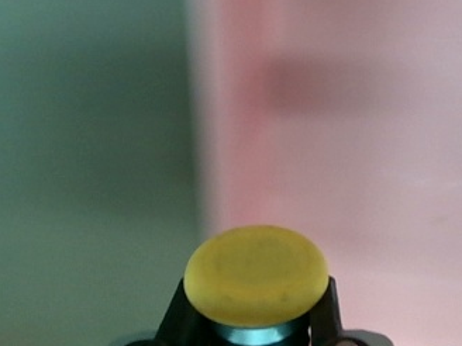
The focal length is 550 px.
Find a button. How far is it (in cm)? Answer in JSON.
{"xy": [257, 291], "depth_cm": 13.8}
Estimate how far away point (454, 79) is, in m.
0.33
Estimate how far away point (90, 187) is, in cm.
40.2
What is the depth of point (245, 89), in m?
0.29
